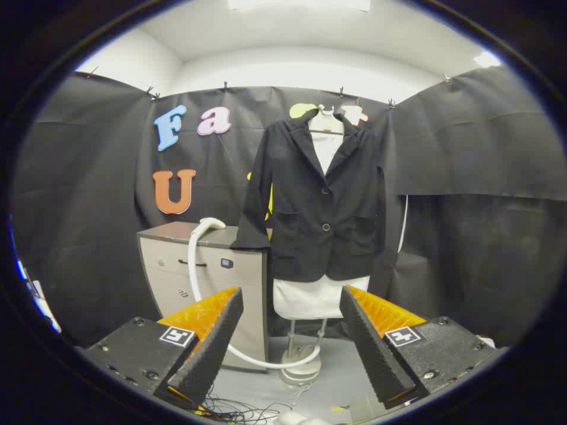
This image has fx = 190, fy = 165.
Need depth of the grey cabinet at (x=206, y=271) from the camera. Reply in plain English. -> About 24.3 in.
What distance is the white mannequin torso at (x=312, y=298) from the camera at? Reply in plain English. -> 22.6 in from the camera.
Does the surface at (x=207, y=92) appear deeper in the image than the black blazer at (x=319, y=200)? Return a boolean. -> True
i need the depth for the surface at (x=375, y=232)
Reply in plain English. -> Roughly 23.6 in.
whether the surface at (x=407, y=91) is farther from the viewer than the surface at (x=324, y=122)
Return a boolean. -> True
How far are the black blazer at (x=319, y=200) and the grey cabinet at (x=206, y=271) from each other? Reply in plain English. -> They're about 19.2 in apart.
